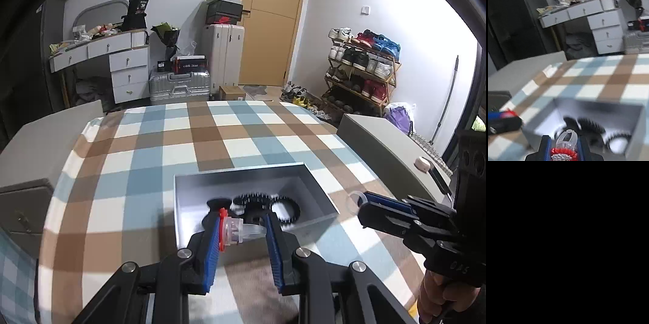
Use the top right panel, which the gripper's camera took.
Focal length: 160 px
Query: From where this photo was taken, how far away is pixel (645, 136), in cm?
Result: Roughly 23.3 centimeters.
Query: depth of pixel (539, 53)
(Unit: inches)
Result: Roughly 85.7 inches.
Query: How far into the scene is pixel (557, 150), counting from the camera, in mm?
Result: Roughly 109 millimeters.
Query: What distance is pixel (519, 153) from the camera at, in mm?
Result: Roughly 291 millimeters.
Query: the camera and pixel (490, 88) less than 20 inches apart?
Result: Nope.
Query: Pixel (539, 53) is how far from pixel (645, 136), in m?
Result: Roughly 2.063 meters.
